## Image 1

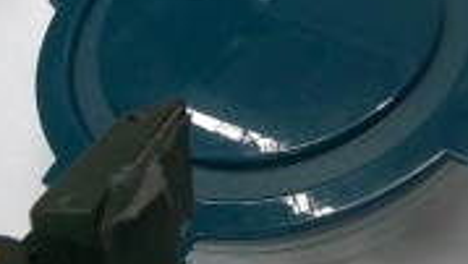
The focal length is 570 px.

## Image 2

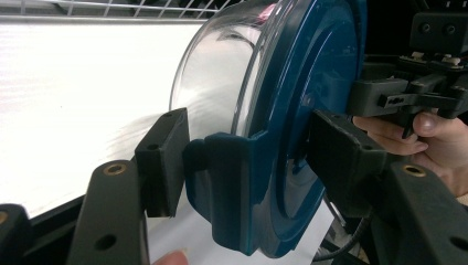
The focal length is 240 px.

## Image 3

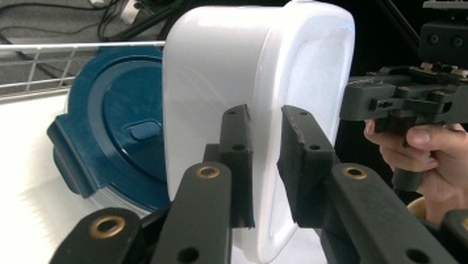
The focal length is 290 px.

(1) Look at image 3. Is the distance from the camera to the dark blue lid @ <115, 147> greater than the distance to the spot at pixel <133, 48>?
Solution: nope
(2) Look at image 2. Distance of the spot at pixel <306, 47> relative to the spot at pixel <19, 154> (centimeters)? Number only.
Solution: 32.1
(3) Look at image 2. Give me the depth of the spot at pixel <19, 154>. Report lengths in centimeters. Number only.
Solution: 26.3
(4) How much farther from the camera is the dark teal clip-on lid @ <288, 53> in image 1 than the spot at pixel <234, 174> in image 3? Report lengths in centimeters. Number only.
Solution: 8.2
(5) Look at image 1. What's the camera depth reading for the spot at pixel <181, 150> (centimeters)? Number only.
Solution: 9.8
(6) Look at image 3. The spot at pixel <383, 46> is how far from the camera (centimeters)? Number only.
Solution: 120.5
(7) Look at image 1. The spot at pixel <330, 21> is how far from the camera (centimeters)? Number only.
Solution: 16.6
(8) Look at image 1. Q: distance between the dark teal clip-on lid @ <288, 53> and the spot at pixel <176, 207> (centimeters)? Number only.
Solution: 8.3
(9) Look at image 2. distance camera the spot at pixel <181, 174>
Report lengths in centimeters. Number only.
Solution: 9.6
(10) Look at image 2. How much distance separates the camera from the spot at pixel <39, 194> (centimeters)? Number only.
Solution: 26.0
